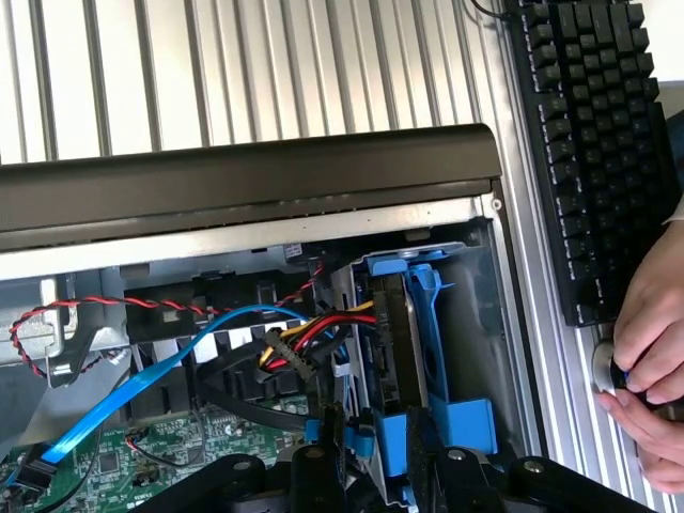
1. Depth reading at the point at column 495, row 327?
~214 millimeters
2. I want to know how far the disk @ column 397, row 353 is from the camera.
~197 millimeters
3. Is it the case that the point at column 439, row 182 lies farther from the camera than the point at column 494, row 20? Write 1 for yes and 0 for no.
0
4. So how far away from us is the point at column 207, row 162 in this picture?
~176 millimeters
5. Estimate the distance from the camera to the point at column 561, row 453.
~371 millimeters
